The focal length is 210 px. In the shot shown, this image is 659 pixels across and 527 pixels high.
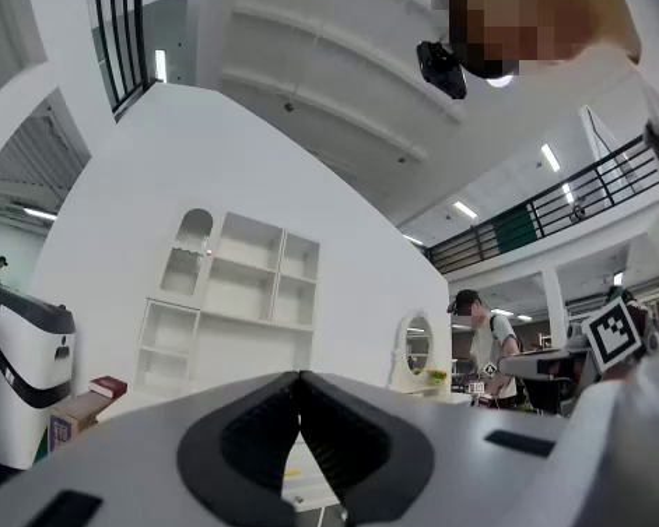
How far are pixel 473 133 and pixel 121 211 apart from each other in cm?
713.2

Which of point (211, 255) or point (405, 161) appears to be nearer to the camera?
point (211, 255)

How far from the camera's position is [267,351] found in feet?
4.432

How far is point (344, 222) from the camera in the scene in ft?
6.728

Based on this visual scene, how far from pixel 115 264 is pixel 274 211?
50.70 inches

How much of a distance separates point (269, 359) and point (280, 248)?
30.74 inches

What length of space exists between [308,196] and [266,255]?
0.758 metres

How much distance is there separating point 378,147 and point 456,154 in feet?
7.183

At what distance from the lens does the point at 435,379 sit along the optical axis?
188.0cm

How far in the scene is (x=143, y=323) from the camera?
78.2cm

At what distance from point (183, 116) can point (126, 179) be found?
937 millimetres

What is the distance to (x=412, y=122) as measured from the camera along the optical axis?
4.946 meters

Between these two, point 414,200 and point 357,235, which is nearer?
point 357,235

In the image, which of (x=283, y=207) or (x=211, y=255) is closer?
(x=211, y=255)

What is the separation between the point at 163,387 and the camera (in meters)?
0.861

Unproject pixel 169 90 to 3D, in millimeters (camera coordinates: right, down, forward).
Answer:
(-1740, -2060, 1604)

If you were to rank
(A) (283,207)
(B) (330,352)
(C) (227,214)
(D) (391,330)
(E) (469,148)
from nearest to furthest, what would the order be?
(C) (227,214), (B) (330,352), (A) (283,207), (D) (391,330), (E) (469,148)

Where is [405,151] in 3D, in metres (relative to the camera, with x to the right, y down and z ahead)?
(2.181, -3.118, 5.528)

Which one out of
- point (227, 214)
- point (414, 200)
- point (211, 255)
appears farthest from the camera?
point (414, 200)

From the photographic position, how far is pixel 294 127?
4.816 meters

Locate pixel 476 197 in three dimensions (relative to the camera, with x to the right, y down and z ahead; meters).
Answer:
(4.594, -2.022, 5.936)

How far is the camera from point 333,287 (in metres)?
1.751

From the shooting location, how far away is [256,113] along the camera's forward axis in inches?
172.89
